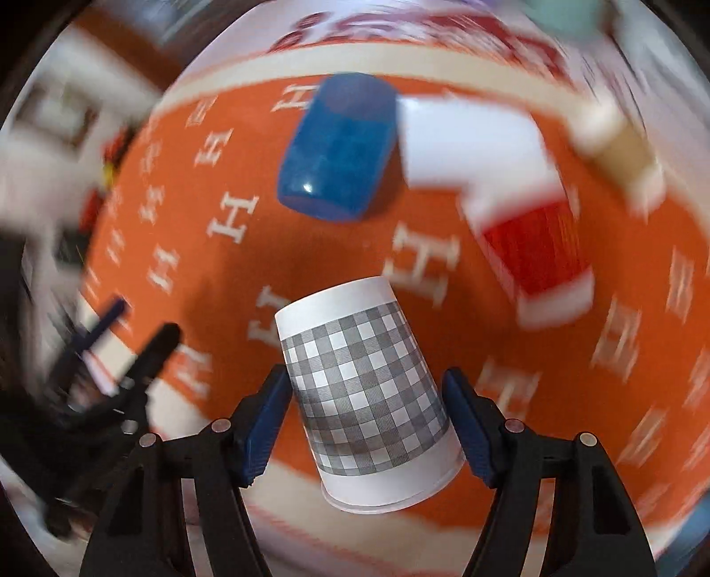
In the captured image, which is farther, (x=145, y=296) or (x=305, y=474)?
(x=145, y=296)

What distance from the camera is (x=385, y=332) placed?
0.102 m

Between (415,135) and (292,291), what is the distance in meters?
0.136

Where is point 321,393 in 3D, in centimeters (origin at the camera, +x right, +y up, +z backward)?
(-1.6, -3.1, -9.1)

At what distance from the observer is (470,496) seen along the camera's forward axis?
0.157m

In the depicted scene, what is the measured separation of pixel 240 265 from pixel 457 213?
0.176 meters

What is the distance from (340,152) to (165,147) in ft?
1.104

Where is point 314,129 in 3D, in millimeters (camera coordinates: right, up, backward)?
(-32, 107, -139)

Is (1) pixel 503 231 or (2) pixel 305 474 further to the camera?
(2) pixel 305 474

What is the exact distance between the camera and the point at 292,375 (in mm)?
100

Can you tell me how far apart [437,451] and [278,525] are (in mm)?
225

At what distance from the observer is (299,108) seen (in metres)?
0.210

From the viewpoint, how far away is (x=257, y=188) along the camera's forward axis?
0.212 meters

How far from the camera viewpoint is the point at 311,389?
0.306 ft

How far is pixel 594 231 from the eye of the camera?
14.6 cm

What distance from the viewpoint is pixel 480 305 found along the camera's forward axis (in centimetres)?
16.6

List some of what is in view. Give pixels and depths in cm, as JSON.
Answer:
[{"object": "checked paper cup", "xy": [364, 386], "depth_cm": 8.9}]

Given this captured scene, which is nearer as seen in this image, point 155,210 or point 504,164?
point 504,164
